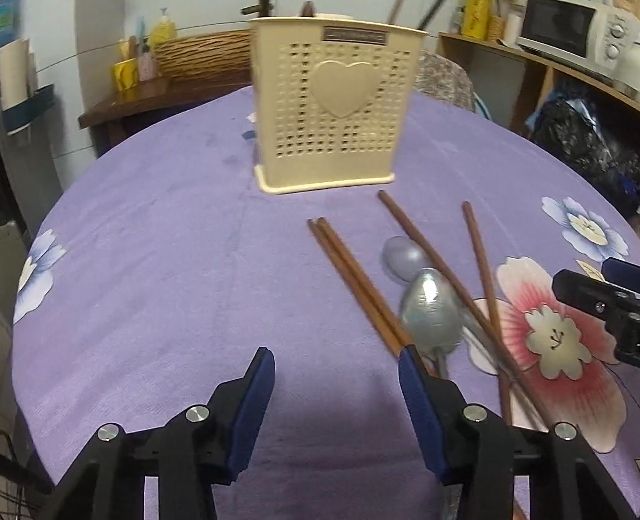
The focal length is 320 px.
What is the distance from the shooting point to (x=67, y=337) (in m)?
0.156

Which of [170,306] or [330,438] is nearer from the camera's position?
[330,438]

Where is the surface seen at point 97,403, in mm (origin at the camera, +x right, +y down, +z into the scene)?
(-124, 76, 129)

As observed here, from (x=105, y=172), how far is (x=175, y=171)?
0.109 metres

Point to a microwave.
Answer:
(564, 26)

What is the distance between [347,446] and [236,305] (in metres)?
0.104

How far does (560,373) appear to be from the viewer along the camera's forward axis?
15.3 cm

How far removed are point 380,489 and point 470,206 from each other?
25.8cm

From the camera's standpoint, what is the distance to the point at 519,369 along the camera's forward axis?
0.495 feet

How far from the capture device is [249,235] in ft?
0.773

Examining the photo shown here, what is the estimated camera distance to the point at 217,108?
47.6 cm

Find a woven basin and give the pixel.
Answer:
[202, 52]

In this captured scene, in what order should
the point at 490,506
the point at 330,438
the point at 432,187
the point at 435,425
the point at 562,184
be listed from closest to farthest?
1. the point at 490,506
2. the point at 435,425
3. the point at 330,438
4. the point at 432,187
5. the point at 562,184

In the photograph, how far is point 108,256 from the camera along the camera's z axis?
0.212m

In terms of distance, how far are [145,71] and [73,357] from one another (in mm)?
1095

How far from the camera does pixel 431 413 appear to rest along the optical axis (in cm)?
7.3

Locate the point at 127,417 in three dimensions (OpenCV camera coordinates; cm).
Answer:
(-10.1, 8.0, 12.7)

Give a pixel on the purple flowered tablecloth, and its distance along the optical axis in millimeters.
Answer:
[171, 287], 193 millimeters

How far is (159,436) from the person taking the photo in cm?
6.4

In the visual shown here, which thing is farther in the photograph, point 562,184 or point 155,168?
point 562,184

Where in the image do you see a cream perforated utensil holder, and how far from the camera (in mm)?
(331, 101), 234 mm
